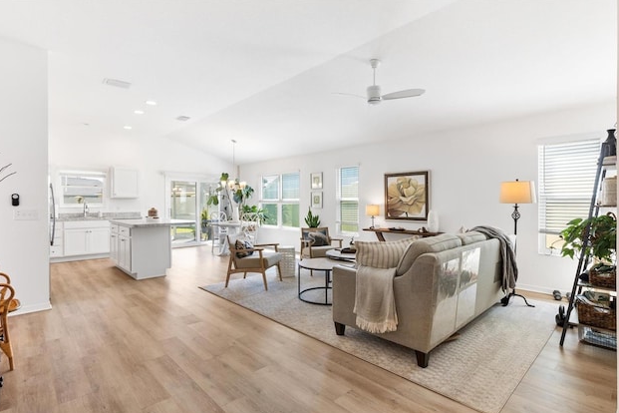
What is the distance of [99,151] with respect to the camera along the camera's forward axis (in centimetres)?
767

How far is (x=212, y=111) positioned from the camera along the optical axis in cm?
641

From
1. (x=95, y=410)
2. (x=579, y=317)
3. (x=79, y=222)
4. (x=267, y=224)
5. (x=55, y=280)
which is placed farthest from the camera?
(x=267, y=224)

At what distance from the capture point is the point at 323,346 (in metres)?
2.86

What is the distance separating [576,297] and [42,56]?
609 cm

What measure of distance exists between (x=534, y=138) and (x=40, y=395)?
5874 mm

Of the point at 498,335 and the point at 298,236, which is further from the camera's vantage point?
the point at 298,236

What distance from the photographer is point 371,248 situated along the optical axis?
2.81 metres

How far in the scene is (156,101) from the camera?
5.75 metres

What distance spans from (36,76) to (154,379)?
12.1ft

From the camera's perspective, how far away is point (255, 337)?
304cm

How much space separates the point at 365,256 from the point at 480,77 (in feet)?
9.01

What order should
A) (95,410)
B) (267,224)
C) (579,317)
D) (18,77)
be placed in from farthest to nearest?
(267,224) → (18,77) → (579,317) → (95,410)

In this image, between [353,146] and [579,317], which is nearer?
[579,317]

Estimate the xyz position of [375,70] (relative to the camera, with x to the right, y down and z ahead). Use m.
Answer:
(0.81, -1.67, 4.11)

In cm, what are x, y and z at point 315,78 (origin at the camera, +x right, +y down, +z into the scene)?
(8, -178, 465)

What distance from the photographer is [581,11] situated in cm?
281

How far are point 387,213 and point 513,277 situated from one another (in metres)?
2.79

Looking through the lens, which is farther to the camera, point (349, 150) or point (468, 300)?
point (349, 150)

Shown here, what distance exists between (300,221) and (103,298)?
4.79m

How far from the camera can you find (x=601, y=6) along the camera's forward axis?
2.74m

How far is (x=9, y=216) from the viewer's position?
11.9 feet

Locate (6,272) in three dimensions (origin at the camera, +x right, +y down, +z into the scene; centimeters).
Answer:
(-330, 72, 360)
